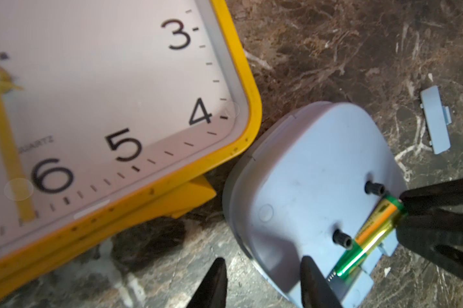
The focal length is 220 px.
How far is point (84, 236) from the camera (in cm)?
6.4
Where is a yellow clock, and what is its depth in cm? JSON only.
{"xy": [108, 99], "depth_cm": 7.6}
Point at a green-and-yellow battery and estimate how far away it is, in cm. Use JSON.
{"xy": [388, 212], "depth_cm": 11.5}
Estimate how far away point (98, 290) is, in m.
0.100
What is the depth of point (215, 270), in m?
0.084
